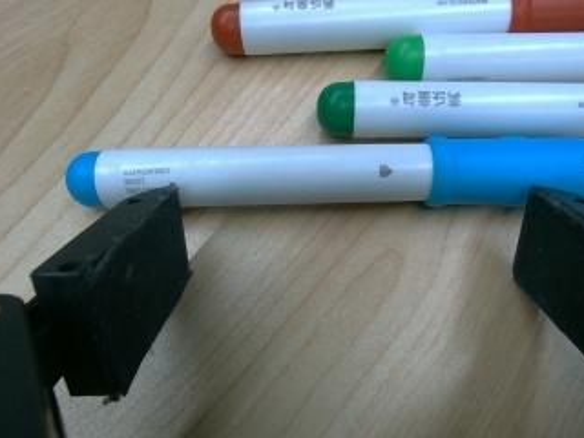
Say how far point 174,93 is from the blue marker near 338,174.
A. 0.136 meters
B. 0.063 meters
B. 0.063 meters

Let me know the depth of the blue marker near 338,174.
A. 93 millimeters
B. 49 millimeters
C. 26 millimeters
A. 93 millimeters

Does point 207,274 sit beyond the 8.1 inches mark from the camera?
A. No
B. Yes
A. No

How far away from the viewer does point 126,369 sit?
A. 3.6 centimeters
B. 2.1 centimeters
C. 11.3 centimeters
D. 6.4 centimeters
D. 6.4 centimeters

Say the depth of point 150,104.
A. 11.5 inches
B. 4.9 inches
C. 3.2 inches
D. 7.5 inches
B. 4.9 inches

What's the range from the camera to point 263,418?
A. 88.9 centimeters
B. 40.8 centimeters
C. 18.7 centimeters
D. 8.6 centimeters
D. 8.6 centimeters

